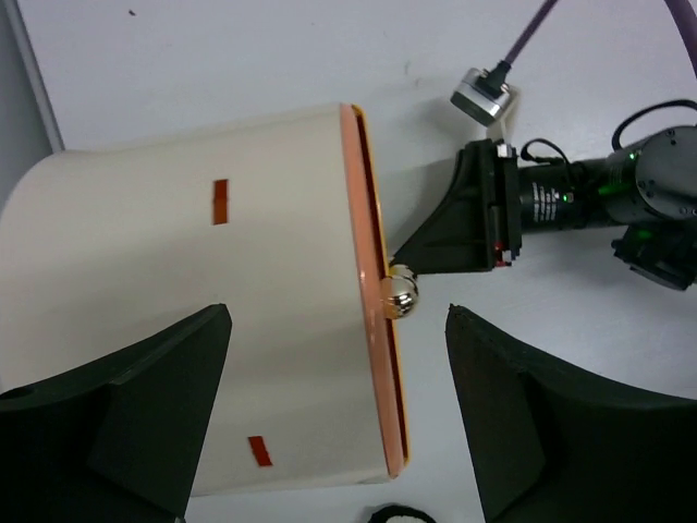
[request] what is distance of point 34,100 to the camera
A rough figure will do. Tell me briefly.
[reply] Roughly 48 cm from the viewpoint.
[request] what is distance of point 156,113 to the camera
A rough figure will do. Tell me briefly.
[reply] Roughly 42 cm from the viewpoint.
[request] what is distance of point 200,184 to the camera
A rough figure will do. Tell me briefly.
[reply] Roughly 18 cm from the viewpoint.
